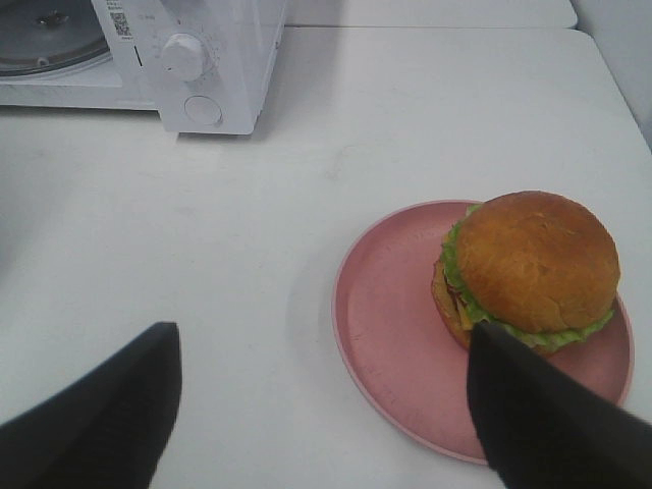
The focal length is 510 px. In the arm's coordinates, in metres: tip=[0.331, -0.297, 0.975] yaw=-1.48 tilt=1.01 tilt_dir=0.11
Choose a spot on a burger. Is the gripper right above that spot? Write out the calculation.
Burger: pixel (532, 266)
Where the gripper would land: below the image
Offset right in the image: about 0.126 m
Offset up in the image: about 0.119 m
Image right, in the arm's axes = (cos(yaw), sin(yaw)) = (cos(-1.48), sin(-1.48)) = (0.091, -0.996)
Image up, in the arm's axes = (-sin(yaw), cos(yaw)) = (0.996, 0.091)
Move = offset right * image right + offset up * image up = 0.126 * (0.091, -0.996) + 0.119 * (0.996, 0.091) = (0.130, -0.115) m
Goal = tip + move = (0.331, -0.297) + (0.130, -0.115) = (0.461, -0.412) m
Distance to move = sqrt(0.130^2 + (-0.115)^2) = 0.174 m
Lined up (within 0.02 m)? 0.174 >= 0.02, so no
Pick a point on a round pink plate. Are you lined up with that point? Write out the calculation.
Round pink plate: pixel (393, 336)
Where the gripper would land: below the image
Offset right in the image: about 0.050 m
Offset up in the image: about 0.115 m
Image right, in the arm's axes = (cos(yaw), sin(yaw)) = (cos(-1.48), sin(-1.48)) = (0.091, -0.996)
Image up, in the arm's axes = (-sin(yaw), cos(yaw)) = (0.996, 0.091)
Move = offset right * image right + offset up * image up = 0.050 * (0.091, -0.996) + 0.115 * (0.996, 0.091) = (0.119, -0.039) m
Goal = tip + move = (0.331, -0.297) + (0.119, -0.039) = (0.450, -0.336) m
Distance to move = sqrt(0.119^2 + (-0.039)^2) = 0.125 m
Lined up (within 0.02 m)? 0.125 >= 0.02, so no
